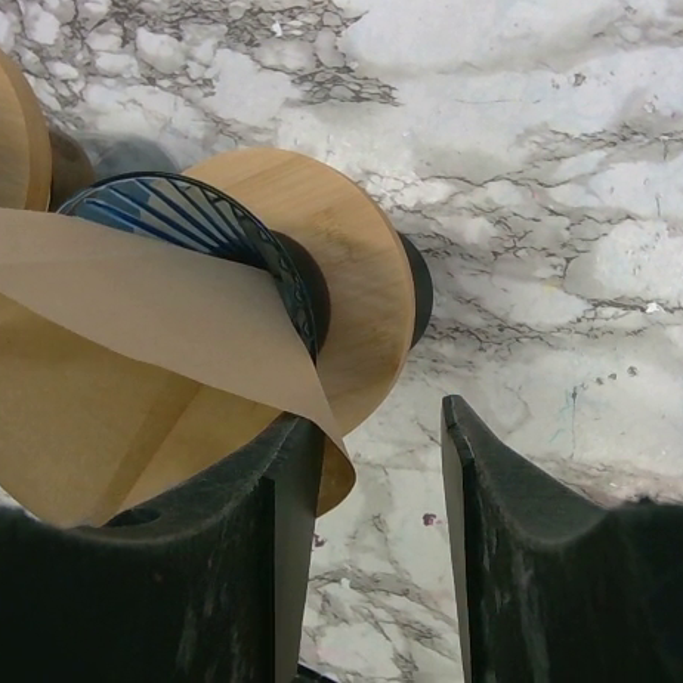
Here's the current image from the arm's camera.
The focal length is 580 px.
lateral gap to the brown paper coffee filter @ (59, 364) (cm; positive means right)	-8.3
